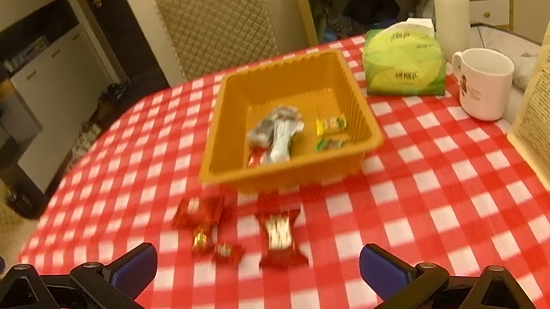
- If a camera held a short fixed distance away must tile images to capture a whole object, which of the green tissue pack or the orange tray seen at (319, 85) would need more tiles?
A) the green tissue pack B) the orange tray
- B
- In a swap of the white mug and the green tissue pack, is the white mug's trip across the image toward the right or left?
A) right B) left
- B
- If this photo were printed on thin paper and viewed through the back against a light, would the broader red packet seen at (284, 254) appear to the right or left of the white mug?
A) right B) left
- A
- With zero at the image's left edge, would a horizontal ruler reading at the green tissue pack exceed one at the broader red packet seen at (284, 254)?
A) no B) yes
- B
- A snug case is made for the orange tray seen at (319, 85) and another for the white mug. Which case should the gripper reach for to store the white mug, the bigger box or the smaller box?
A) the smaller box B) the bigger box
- A
